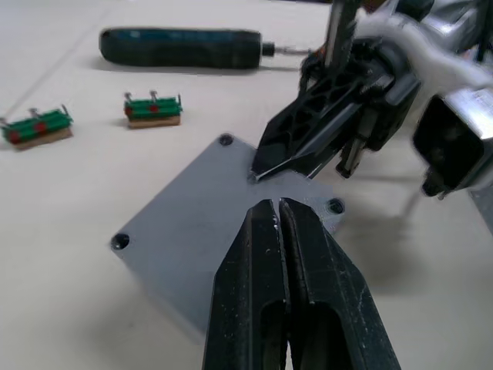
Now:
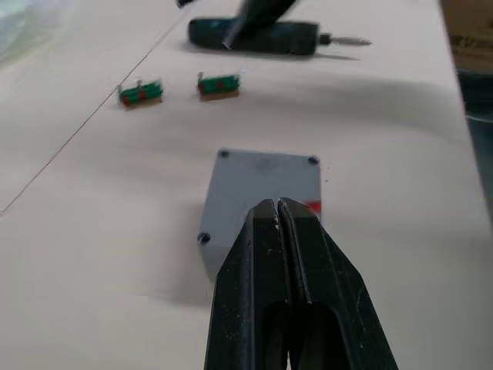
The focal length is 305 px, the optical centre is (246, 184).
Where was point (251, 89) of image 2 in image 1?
[192, 112]
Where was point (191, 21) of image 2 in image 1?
[104, 33]
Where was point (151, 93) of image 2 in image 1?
[55, 124]
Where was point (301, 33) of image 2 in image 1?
[242, 43]
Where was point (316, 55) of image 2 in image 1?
[260, 68]
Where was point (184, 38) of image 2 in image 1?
[95, 55]
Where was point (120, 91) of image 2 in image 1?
[5, 125]
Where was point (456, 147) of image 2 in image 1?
hidden
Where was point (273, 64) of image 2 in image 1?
[212, 80]
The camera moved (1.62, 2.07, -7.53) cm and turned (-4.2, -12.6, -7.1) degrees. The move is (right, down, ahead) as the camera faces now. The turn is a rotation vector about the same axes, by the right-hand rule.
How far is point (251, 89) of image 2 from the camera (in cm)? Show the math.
In image 1: (192, 112)
Lens distortion: small
With the camera's turn undone = (192, 112) rotated by (4.2, 12.6, 7.1) degrees = (270, 87)
Shift in x = 270 - 251 = 19 px
Pixels from centre = 270 - 246 = 24 px
Depth = (focal length * move right - pixels from centre * move ahead) / shift = (305 * 1.62 - 24 * (-7.53)) / 19 = (494.1 - (-180.72)) / 19 = 674.82 / 19 = 35.5 cm
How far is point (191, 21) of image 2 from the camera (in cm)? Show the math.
In image 1: (104, 33)
Lens distortion: small
With the camera's turn undone = (104, 33) rotated by (4.2, 12.6, 7.1) degrees = (195, 3)
Shift in y = 3 - 21 = -18 px
Pixels from centre = 3 - 184 = -181 px
Depth = (focal length * move down - pixels from centre * move ahead) / shift = (305 * 2.07 - (-181) * (-7.53)) / (-18) = (631.35 - 1362.93) / (-18) = -731.58 / (-18) = 40.6 cm
